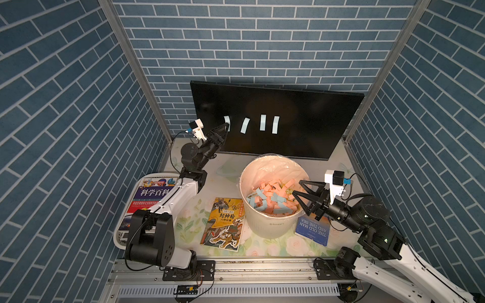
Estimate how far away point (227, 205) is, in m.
0.915
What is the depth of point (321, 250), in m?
0.805
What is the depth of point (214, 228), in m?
0.847
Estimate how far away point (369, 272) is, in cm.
60.3
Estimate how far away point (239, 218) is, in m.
0.863
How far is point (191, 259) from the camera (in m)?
0.653
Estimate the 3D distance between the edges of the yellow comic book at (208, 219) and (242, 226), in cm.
16.9
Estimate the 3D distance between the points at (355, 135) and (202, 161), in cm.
100.9
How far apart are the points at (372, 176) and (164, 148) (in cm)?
126.1
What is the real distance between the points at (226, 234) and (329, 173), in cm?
54.6
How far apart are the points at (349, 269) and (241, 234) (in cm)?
43.0
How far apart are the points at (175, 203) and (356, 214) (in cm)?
47.2
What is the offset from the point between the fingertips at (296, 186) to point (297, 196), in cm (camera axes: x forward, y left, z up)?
-3.1, 0.6, -2.5
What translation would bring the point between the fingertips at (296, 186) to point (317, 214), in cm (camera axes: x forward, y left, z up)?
-5.8, -4.6, -6.9
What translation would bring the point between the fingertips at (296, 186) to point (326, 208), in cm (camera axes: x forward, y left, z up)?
-8.0, -6.1, -4.5
